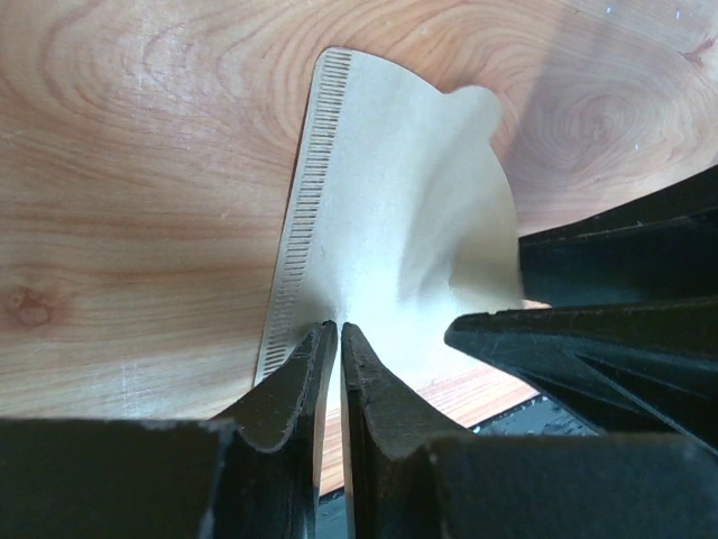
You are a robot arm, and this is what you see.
Operator: Work out how far the point at 570,129 is from the camera's viewpoint. Give it in centimeters. Round it. Tell me briefly.
Robot: 18 cm.
Operator: The point at 683,173 is how far from the camera in centimeters? Round it. Tell me briefly.
Robot: Somewhere near 27 cm.
Operator: So is the point at 599,350 further from the camera than 32 cm, would you say? Write 1 for yes and 0 for no.
Robot: 0
Operator: Give the depth of the point at 655,330 relative to the camera. Give it in centimeters. Round it. Tell me briefly.
Robot: 12 cm, roughly.
